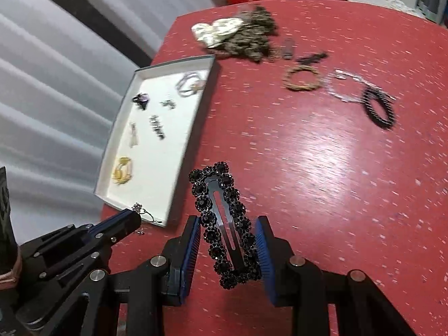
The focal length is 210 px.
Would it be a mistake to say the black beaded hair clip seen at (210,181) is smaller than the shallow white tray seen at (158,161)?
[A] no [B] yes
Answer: [A]
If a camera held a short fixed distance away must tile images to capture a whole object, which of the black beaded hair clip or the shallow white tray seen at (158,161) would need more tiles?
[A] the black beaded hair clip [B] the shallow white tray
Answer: [B]
